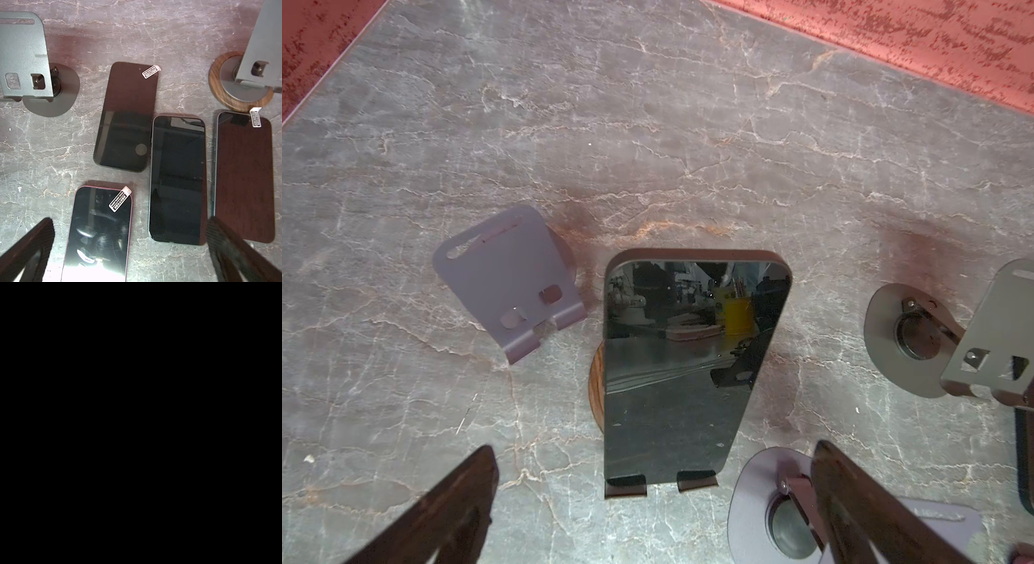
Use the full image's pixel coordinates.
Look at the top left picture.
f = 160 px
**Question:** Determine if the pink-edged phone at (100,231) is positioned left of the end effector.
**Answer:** Yes

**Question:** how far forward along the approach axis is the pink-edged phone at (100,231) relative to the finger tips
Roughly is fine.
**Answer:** 6 centimetres

